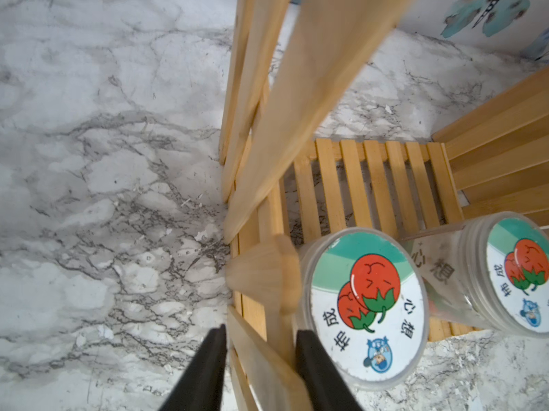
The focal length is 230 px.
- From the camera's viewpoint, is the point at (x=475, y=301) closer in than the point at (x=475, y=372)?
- Yes.
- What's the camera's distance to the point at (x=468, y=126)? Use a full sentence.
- Looking through the camera, the point at (x=468, y=126) is about 288 millimetres away.
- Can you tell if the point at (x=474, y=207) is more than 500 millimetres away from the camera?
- No.
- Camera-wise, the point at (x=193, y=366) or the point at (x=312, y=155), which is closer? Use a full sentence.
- In the comparison between the point at (x=193, y=366) and the point at (x=312, y=155), the closer to the camera is the point at (x=193, y=366).
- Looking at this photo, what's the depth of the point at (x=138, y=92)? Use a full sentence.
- Measured from the camera, the point at (x=138, y=92) is 232 millimetres away.
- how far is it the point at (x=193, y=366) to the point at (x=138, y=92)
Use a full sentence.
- As the crow flies, the point at (x=193, y=366) to the point at (x=138, y=92) is 254 millimetres.
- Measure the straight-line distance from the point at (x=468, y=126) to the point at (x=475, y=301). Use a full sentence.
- The actual distance between the point at (x=468, y=126) and the point at (x=475, y=301) is close to 209 millimetres.
